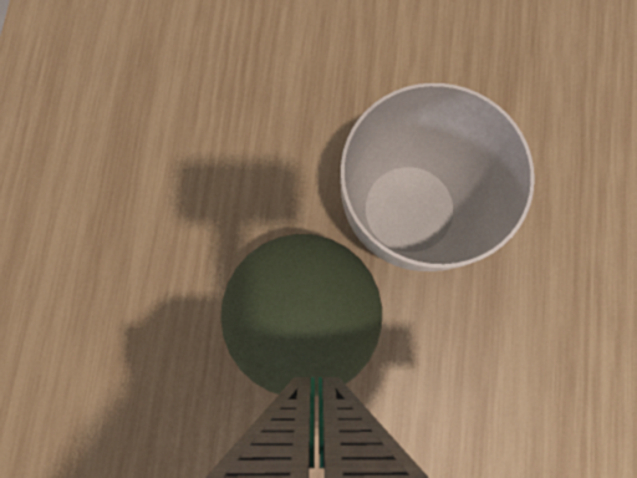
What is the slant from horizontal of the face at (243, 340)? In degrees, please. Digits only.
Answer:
42
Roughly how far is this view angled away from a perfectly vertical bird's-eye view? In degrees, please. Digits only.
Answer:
10
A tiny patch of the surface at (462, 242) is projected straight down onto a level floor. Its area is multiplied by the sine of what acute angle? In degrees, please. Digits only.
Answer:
20
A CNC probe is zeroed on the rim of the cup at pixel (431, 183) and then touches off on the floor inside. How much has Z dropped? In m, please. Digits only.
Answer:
0.059
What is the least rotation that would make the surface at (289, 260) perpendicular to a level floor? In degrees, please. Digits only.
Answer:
54
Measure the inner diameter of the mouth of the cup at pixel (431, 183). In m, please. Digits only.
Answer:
0.069
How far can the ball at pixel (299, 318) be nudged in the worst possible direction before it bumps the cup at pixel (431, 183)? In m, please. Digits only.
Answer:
0.005
